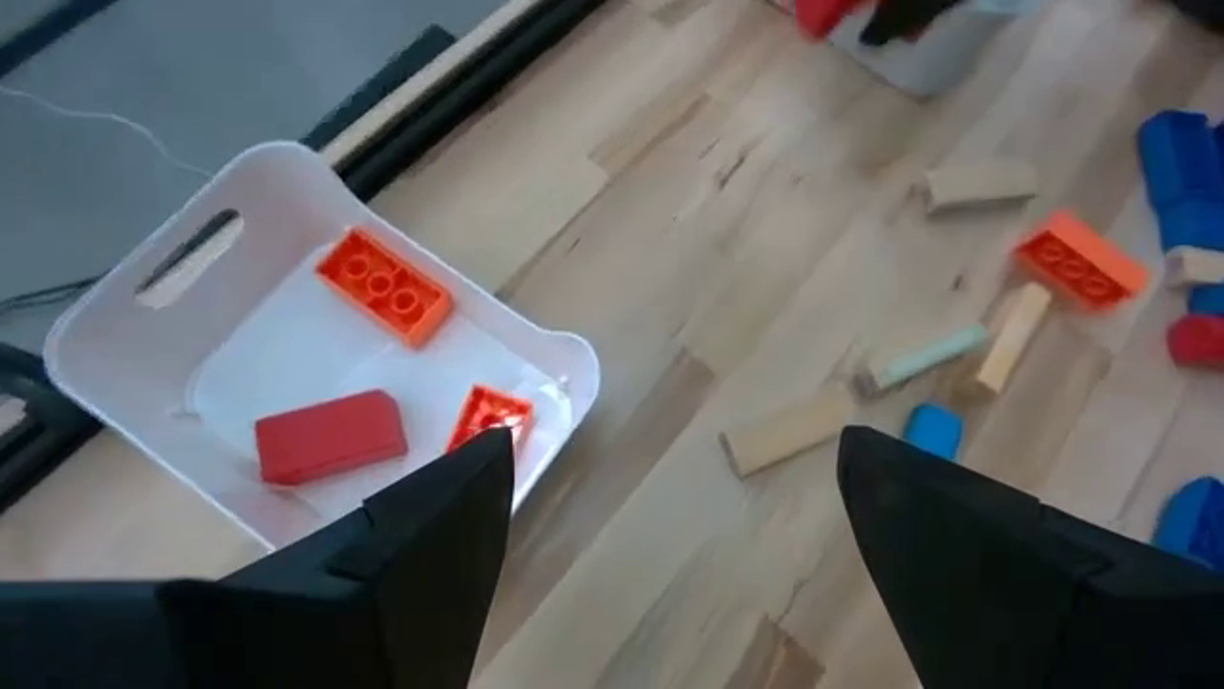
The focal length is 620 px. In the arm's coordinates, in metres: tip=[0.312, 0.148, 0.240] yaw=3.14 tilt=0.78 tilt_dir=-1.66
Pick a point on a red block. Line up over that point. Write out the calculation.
Red block: pixel (326, 439)
Going straight down, the gripper lands at: (604, 574)
Error right in the picture ~ -0.135 m
Error up in the picture ~ 0.057 m
Picture right, in the arm's axes = (cos(yaw), sin(yaw)) = (cos(3.14), sin(3.14)) = (-1.000, 0.002)
Picture up, in the arm's axes = (-sin(yaw), cos(yaw)) = (-0.002, -1.000)
Move = error right * picture right + error up * picture up = -0.135 * (-1.000, 0.002) + 0.057 * (-0.002, -1.000) = (0.135, -0.057) m
New position = tip + move = (0.312, 0.148) + (0.135, -0.057) = (0.447, 0.091) m
Distance to move = sqrt(0.135**2 + (-0.057)**2) = 0.147 m
Lined up before the move (within 0.02 m)? 0.147 >= 0.02, so no
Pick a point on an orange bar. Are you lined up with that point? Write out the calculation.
Orange bar: pixel (1068, 255)
Going straight down, the gripper lands at: (604, 574)
Error right in the picture ~ 0.283 m
Error up in the picture ~ 0.181 m
Picture right, in the arm's axes = (cos(yaw), sin(yaw)) = (cos(3.14), sin(3.14)) = (-1.000, 0.002)
Picture up, in the arm's axes = (-sin(yaw), cos(yaw)) = (-0.002, -1.000)
Move = error right * picture right + error up * picture up = 0.283 * (-1.000, 0.002) + 0.181 * (-0.002, -1.000) = (-0.283, -0.180) m
New position = tip + move = (0.312, 0.148) + (-0.283, -0.180) = (0.029, -0.032) m
Distance to move = sqrt((-0.283)**2 + (-0.180)**2) = 0.335 m
Lined up (within 0.02 m)? 0.335 >= 0.02, so no
